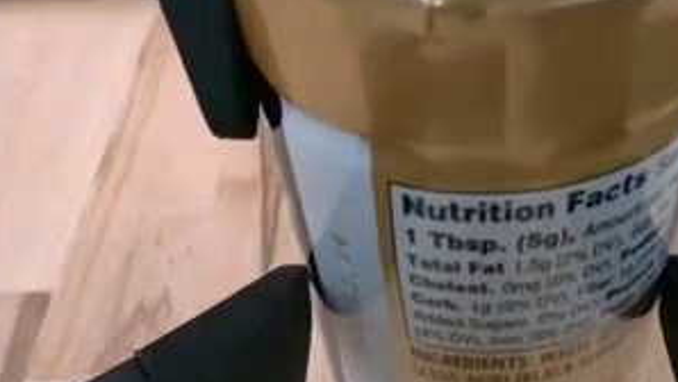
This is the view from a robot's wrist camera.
**Depth to the spot at pixel (481,151), please. (Unit: cm) Use a full sentence.**
In camera coordinates, the spot at pixel (481,151) has a depth of 6.9 cm.

**At what distance from the camera does the spot at pixel (308,308) appear (cm)? Use a full sentence.**
The spot at pixel (308,308) sits 11.1 cm from the camera.

**Can you see whether the spot at pixel (303,355) or the spot at pixel (547,208) is farther from the camera? Use a full sentence.**
As for the spot at pixel (303,355) and the spot at pixel (547,208), the farther away is the spot at pixel (303,355).

**Can you measure the spot at pixel (303,355) to the spot at pixel (308,308) (cm)? Use a full sentence.**
In the real scene, the spot at pixel (303,355) and the spot at pixel (308,308) are separated by 0.7 cm, point to point.

